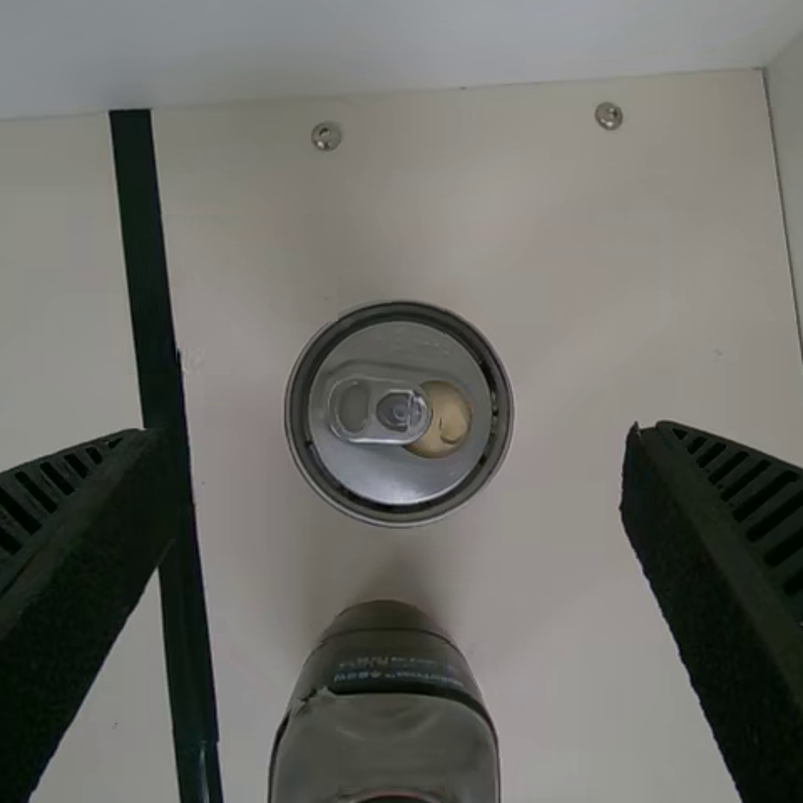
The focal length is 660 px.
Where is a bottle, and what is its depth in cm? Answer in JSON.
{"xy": [387, 745], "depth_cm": 16.6}
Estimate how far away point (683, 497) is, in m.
0.09
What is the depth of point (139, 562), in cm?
10.1
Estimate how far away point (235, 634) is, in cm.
29.7
